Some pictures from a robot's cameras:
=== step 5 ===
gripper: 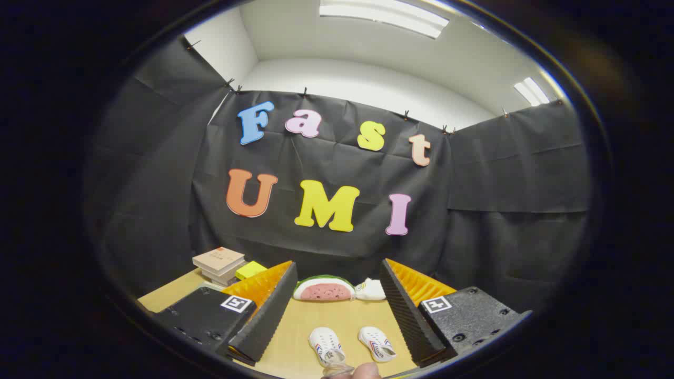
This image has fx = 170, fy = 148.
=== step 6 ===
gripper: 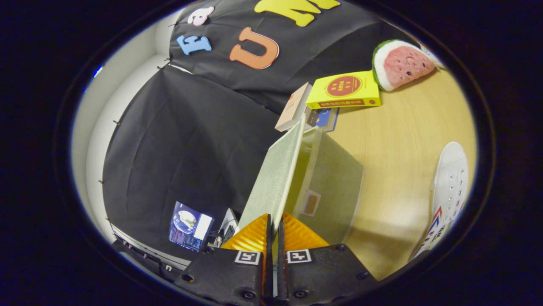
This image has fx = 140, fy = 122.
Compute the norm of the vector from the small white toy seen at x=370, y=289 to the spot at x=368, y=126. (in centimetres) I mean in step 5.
116.5
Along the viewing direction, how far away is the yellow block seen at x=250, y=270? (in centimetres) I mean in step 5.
62.7
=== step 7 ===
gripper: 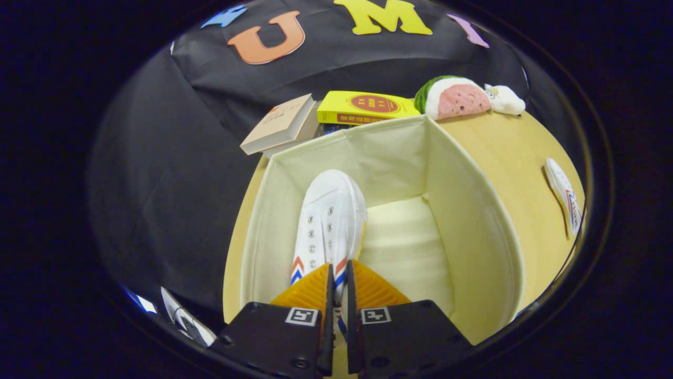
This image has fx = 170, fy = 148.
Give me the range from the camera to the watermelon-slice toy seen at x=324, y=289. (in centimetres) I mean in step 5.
64.3
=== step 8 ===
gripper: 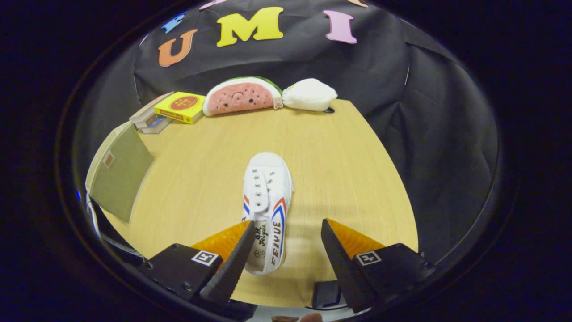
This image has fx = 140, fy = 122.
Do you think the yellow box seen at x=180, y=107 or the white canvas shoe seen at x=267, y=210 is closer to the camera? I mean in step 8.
white canvas shoe
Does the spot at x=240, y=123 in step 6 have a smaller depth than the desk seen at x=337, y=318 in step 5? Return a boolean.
false
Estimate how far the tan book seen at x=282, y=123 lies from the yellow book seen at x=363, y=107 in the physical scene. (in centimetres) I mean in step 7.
20.4
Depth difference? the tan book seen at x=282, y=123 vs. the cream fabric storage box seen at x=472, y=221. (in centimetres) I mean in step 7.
25.0
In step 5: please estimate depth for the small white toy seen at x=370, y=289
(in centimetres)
69.2
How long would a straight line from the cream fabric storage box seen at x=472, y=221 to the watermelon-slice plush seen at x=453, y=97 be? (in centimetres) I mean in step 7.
42.3
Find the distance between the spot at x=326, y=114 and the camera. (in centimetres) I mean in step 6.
46.7
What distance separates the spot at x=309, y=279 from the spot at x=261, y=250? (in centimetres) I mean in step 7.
5.4
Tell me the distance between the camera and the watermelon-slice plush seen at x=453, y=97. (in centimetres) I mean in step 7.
30.6
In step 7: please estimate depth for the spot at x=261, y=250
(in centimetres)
12.9
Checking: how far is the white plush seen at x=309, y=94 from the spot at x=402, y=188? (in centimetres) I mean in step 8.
41.7
